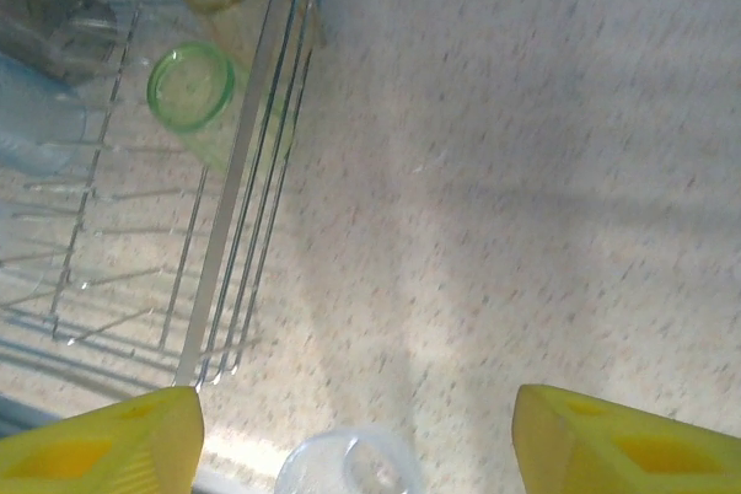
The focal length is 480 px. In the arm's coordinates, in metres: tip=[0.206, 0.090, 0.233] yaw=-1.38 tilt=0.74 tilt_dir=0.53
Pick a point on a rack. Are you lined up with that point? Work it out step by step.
Rack: at (149, 243)
Spot straight below the gripper: (462, 364)
Gap right in the picture ≈ -0.245 m
Gap up in the picture ≈ 0.094 m
Picture right, in the arm's axes = (cos(yaw), sin(yaw)) = (cos(-1.38), sin(-1.38)) = (0.190, -0.982)
Picture up, in the arm's axes = (-sin(yaw), cos(yaw)) = (0.982, 0.190)
Move = gap right × picture right + gap up × picture up = -0.245 × (0.190, -0.982) + 0.094 × (0.982, 0.190) = (0.046, 0.258) m
New position = tip + move = (0.206, 0.090) + (0.046, 0.258) = (0.252, 0.348) m
Distance to move = √(0.046² + 0.258²) = 0.262 m
Lined up (within 0.02 m)? 0.262 ≥ 0.02, so no
